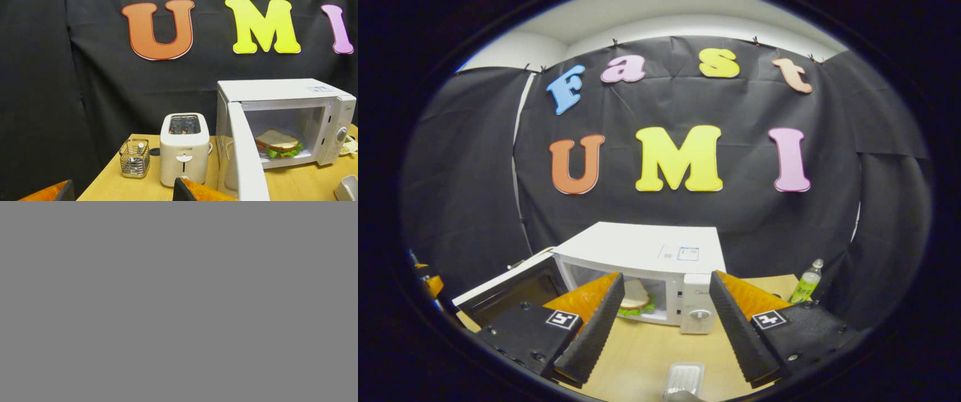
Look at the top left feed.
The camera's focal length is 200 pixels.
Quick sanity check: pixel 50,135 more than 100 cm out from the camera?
nope
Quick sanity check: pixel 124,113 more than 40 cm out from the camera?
yep
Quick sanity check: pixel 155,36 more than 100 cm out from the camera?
nope
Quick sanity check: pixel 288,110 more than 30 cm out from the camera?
yep
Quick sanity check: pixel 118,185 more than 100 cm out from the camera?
nope
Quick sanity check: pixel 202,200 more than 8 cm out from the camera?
yep
